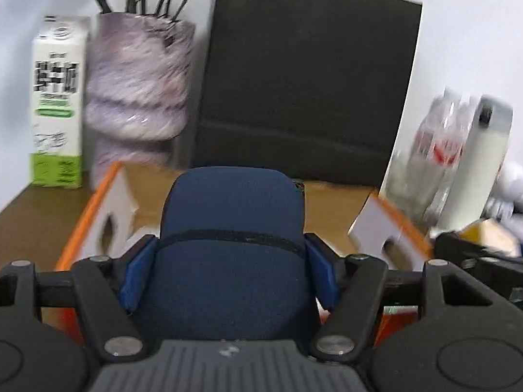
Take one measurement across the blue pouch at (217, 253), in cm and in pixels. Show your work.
True span: about 5.6 cm
Endpoints: (154, 253), (306, 253)
Span in pixels = 306 - 154 = 152 px
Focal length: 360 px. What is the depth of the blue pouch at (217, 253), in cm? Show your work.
Depth = focal length * true span / span in pixels = 360 * 5.6 / 152 = 13.3 cm
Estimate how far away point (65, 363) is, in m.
0.050
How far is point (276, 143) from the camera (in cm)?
44.2
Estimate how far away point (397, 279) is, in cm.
9.3
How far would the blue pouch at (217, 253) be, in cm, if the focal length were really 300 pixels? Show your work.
Depth = focal length * true span / span in pixels = 300 * 5.6 / 152 = 11.1 cm
